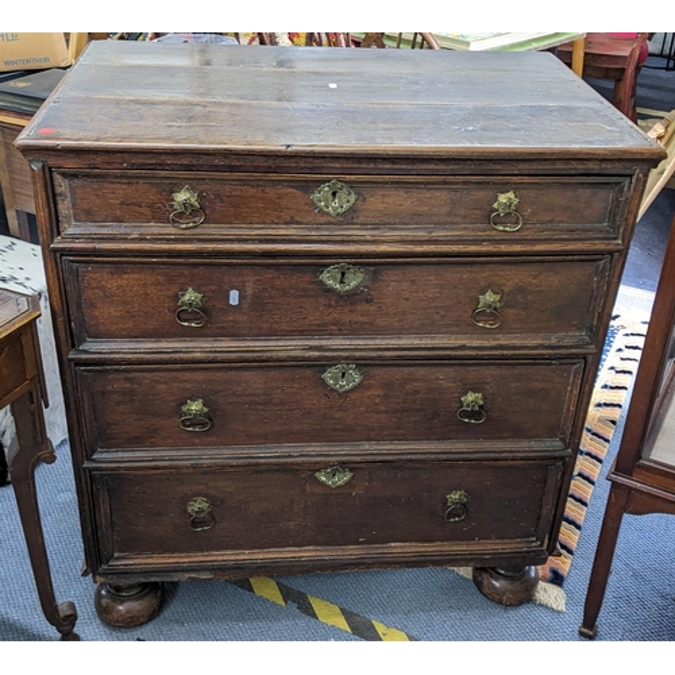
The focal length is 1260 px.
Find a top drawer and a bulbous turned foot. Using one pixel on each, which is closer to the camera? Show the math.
Top drawer: at (338, 208), depth ≈ 187.3 cm
Bulbous turned foot: at (127, 604), depth ≈ 225.7 cm
Comparison: 187.3 < 225.7
Answer: top drawer
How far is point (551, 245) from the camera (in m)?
1.933
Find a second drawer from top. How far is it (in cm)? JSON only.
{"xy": [335, 301], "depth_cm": 196.4}
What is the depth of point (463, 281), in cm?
196.6
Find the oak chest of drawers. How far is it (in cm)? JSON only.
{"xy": [326, 307], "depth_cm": 196.8}
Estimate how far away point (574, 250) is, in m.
1.938
